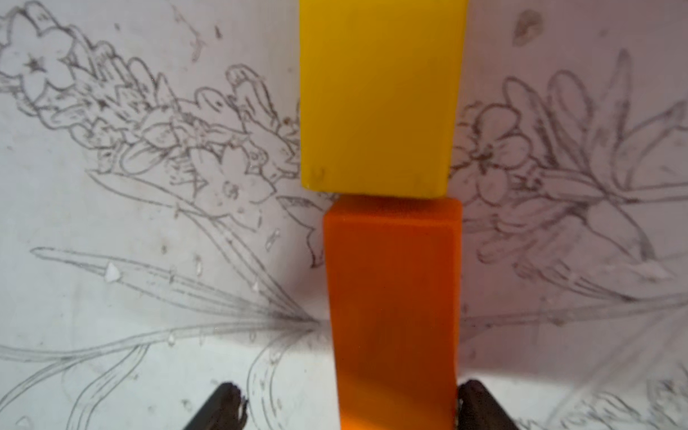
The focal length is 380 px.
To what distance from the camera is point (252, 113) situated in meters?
0.088

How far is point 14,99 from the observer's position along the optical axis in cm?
9.4

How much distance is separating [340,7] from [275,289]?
0.224 ft

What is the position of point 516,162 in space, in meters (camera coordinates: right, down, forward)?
(0.039, -0.011, 0.084)

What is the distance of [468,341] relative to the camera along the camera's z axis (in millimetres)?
103

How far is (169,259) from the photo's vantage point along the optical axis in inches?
4.13

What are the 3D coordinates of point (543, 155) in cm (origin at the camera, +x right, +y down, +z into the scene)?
(4.4, -1.3, 8.3)

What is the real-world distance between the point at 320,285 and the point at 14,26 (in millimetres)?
93

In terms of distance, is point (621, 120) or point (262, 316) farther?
point (262, 316)

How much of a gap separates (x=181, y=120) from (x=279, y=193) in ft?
0.093

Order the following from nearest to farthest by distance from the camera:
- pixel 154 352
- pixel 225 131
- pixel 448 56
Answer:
pixel 448 56, pixel 225 131, pixel 154 352

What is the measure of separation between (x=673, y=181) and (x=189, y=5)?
112 mm

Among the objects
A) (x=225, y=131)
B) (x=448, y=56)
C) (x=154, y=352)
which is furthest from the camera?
(x=154, y=352)

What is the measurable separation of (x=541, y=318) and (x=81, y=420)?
148 millimetres

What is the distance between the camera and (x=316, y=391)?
0.378ft

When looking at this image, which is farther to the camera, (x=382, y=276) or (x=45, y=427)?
(x=45, y=427)

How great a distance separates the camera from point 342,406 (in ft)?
0.305

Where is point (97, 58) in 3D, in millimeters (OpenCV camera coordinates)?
(-58, -34, 87)

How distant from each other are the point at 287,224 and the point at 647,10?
87 millimetres

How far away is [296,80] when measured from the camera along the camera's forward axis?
84 millimetres

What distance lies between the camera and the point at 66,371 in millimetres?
125

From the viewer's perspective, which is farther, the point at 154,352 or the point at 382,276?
the point at 154,352

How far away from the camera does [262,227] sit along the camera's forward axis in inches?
3.86
